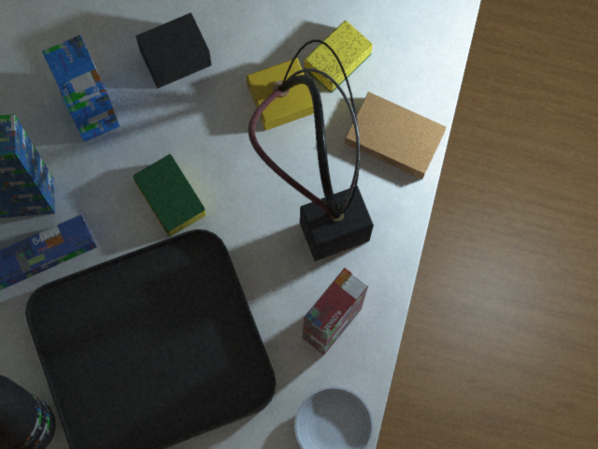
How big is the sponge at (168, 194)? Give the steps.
True size ≈ 10.8 cm
Endpoints: (151, 165), (188, 225)
Size in the image = √((188 - 151)² + (225 - 165)²) = 70 px
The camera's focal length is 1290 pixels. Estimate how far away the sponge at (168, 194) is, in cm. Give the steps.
Distance from the camera = focal length × true size / size in the image = 1290 × 10.8 / 70 = 199.0 cm
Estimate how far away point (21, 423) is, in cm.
165.8
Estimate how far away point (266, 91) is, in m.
1.975
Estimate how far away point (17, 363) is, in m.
1.907
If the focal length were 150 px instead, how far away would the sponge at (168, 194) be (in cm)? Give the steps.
Distance from the camera = focal length × true size / size in the image = 150 × 10.8 / 70 = 23.1 cm
